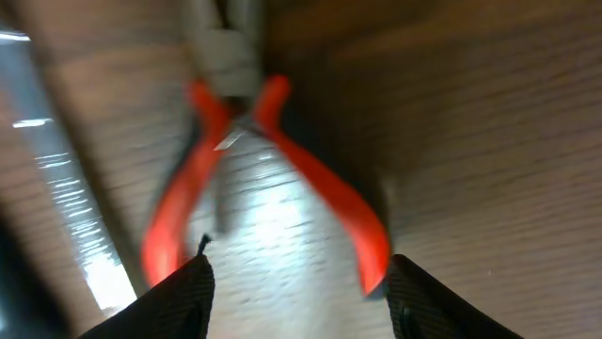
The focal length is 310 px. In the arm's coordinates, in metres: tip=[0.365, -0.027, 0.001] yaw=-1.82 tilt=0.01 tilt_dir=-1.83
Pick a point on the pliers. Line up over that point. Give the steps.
Pliers: at (324, 197)
Going straight down, the gripper lands at: (297, 252)
Gap right in the picture ≈ 0.007 m
Gap up in the picture ≈ 0.029 m
Picture right, in the arm's axes = (cos(yaw), sin(yaw)) = (cos(-1.82), sin(-1.82)) = (-0.247, -0.969)
Picture up, in the arm's axes = (-sin(yaw), cos(yaw)) = (0.969, -0.247)
Move = gap right * picture right + gap up * picture up = 0.007 * (-0.247, -0.969) + 0.029 * (0.969, -0.247) = (0.026, -0.014) m
Target = tip + move = (0.365, -0.027) + (0.026, -0.014) = (0.391, -0.041) m
Distance to move = sqrt(0.026^2 + (-0.014)^2) = 0.030 m
Lined up before the move (within 0.02 m)? 0.030 >= 0.02, so no
